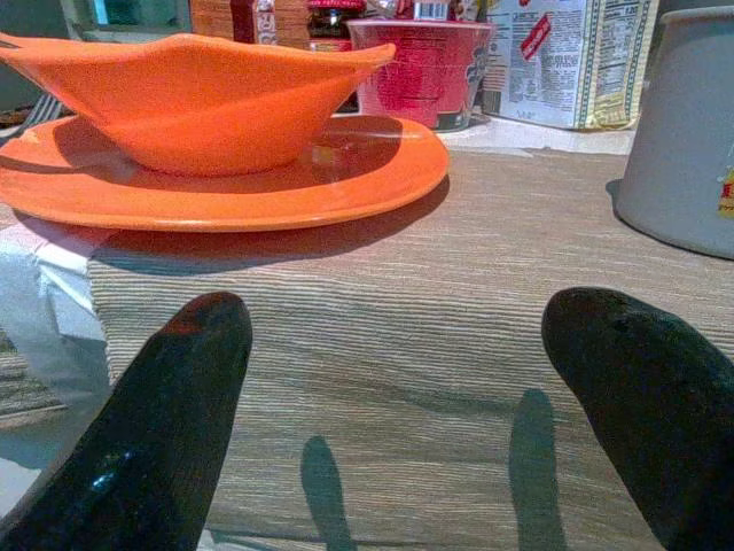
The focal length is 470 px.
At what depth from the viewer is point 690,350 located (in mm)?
67

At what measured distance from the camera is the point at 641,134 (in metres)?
0.18

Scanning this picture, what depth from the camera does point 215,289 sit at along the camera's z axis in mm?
148

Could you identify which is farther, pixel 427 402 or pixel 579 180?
pixel 579 180

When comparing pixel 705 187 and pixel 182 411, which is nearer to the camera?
pixel 182 411

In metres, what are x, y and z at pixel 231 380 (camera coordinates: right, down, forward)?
(-0.025, 0.020, 0.084)

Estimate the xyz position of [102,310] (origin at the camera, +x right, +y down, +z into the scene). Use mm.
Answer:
(-91, 14, 156)

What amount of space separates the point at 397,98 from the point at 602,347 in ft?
1.12

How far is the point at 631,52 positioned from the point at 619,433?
42.7 centimetres

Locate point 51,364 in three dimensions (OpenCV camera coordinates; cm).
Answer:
(-12.8, 3.9, 18.4)

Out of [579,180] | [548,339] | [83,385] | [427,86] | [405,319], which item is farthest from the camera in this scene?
[427,86]

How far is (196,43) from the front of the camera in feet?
0.50

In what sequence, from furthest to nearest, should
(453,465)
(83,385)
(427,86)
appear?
(427,86) > (83,385) > (453,465)

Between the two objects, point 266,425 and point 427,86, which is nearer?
point 266,425

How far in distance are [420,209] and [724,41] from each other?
11.4 cm

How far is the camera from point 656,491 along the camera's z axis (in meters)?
0.07

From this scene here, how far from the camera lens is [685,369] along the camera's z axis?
0.213 feet

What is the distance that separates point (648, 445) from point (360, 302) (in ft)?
0.28

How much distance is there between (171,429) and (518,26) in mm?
471

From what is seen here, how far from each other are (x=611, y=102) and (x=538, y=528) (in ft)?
1.24

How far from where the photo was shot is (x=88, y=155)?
240mm

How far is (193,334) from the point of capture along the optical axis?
0.07 m

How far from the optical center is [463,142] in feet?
1.14
